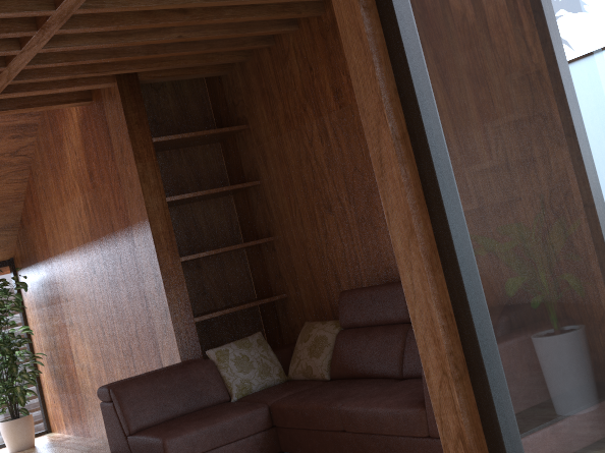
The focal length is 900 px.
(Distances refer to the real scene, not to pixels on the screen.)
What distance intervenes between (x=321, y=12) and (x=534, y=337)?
330 cm

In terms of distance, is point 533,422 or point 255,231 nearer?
point 533,422

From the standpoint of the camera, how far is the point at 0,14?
3.76m

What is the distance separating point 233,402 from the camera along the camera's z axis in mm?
4956

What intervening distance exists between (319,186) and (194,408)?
1475 mm

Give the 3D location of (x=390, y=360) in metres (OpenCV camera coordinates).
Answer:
(0.44, 0.67, 4.52)

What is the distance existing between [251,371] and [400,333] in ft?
3.46

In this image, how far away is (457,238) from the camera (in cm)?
219

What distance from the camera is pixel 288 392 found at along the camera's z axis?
4.87 m

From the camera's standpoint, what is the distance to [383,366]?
4554 millimetres

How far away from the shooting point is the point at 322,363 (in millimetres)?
4989

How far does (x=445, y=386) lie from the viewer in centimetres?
222

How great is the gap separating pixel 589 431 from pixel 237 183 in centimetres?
438

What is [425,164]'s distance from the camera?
221 cm

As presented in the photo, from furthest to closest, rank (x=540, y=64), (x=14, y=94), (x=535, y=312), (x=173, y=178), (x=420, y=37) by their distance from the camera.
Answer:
(x=173, y=178), (x=14, y=94), (x=420, y=37), (x=535, y=312), (x=540, y=64)

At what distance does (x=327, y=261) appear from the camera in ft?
17.9

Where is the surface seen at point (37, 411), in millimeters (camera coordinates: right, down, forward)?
(-2309, 1611, 7888)

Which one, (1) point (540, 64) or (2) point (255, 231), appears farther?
(2) point (255, 231)

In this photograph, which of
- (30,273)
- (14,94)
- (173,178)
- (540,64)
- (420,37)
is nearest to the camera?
(540,64)

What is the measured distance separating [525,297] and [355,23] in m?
0.78

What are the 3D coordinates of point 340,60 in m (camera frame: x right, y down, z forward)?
(0.21, -0.92, 4.99)

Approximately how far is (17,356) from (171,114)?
285 cm

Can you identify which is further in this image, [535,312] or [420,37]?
[420,37]
